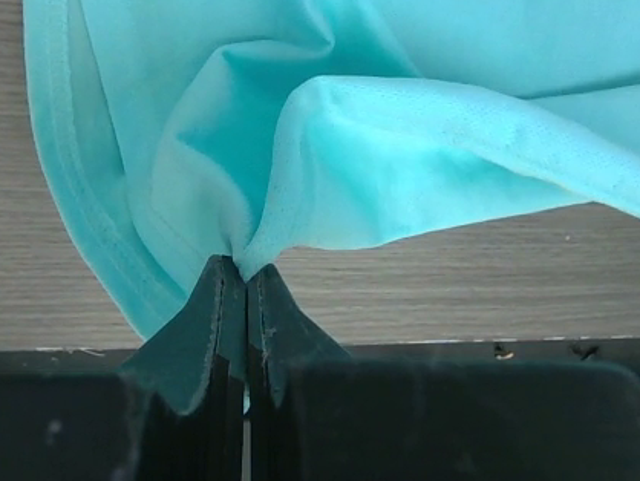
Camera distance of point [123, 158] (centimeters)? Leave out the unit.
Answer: 22
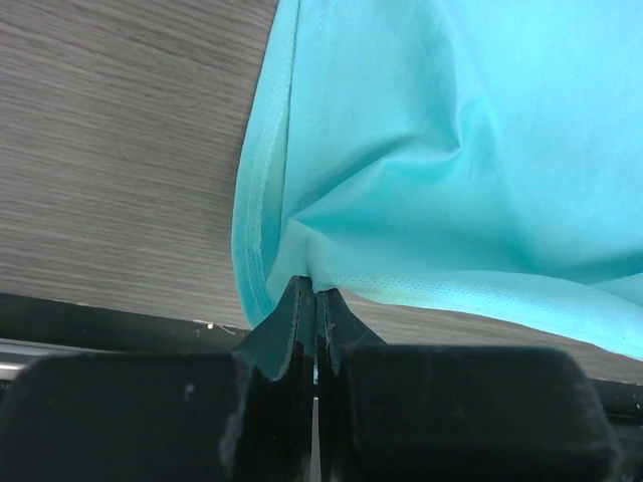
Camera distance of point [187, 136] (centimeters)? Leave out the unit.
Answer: 18
